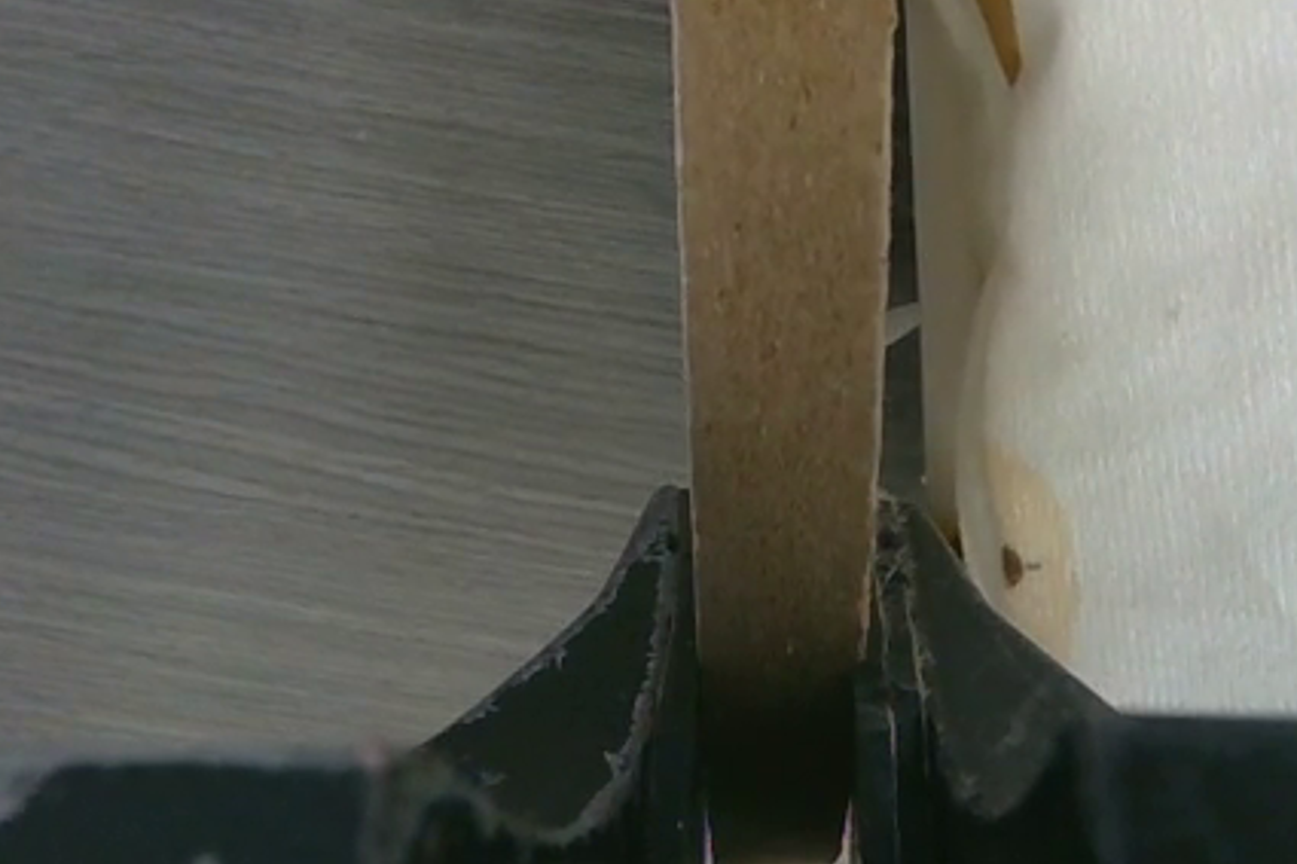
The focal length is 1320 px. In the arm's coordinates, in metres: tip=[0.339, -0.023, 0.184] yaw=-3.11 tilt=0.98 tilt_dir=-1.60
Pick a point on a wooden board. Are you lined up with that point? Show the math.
Wooden board: at (782, 169)
Spot straight below the gripper: (748, 502)
Error right in the picture ≈ -0.006 m (as if seen from straight overhead; perspective puts the point's pixel right of the landing spot)
Error up in the picture ≈ 0.023 m
Picture right, in the arm's axes = (cos(yaw), sin(yaw)) = (cos(-3.11), sin(-3.11)) = (-1.000, -0.032)
Picture up, in the arm's axes = (-sin(yaw), cos(yaw)) = (0.032, -1.000)
Move = error right * picture right + error up * picture up = -0.006 * (-1.000, -0.032) + 0.023 * (0.032, -1.000) = (0.007, -0.023) m
New position = tip + move = (0.339, -0.023) + (0.007, -0.023) = (0.346, -0.046) m
Distance to move = sqrt(0.007^2 + (-0.023)^2) = 0.024 m
Lined up (within 0.02 m)? 0.024 >= 0.02, so no
